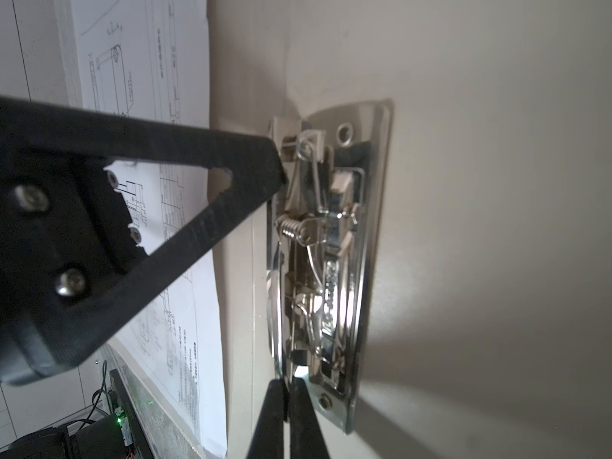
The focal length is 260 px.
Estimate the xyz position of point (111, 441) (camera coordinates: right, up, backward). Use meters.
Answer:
(-0.285, -0.292, -0.345)

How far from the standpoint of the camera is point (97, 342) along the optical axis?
0.07m

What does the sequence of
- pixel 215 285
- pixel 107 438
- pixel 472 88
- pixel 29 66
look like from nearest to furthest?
1. pixel 472 88
2. pixel 215 285
3. pixel 107 438
4. pixel 29 66

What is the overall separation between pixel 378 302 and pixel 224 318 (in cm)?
9.9

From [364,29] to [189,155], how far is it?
0.06 metres

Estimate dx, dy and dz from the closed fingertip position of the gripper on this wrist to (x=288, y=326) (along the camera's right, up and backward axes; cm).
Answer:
(0.0, 2.0, -0.7)

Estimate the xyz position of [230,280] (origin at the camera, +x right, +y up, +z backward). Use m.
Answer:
(-0.041, -0.026, -0.133)

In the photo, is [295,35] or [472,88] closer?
[472,88]

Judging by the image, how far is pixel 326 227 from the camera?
8.3 centimetres

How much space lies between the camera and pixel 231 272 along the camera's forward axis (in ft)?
0.43

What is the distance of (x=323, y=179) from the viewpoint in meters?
0.08

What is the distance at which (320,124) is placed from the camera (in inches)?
3.07

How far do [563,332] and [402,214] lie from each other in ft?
0.12

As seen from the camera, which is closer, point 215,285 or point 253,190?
point 253,190

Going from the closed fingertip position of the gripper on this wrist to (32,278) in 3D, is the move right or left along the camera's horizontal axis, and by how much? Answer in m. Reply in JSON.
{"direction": "left", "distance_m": 0.062}

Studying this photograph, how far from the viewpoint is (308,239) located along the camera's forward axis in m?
0.09

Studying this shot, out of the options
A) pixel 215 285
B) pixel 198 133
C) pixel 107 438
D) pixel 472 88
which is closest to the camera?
pixel 472 88

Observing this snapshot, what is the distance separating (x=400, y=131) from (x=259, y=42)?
6.2 cm

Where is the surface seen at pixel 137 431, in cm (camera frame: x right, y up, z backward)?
(-24.3, -27.2, -34.1)

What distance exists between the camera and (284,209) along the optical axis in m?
0.09

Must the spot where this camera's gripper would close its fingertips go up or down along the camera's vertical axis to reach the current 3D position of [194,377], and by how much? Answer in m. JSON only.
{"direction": "down", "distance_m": 0.047}

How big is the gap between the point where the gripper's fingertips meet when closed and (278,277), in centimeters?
3.8

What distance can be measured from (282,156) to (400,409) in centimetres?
8.2

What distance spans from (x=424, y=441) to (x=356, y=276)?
0.05 meters

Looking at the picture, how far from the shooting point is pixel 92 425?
0.35 metres

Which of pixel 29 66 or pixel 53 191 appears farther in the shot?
pixel 29 66

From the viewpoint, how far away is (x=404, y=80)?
0.06 m
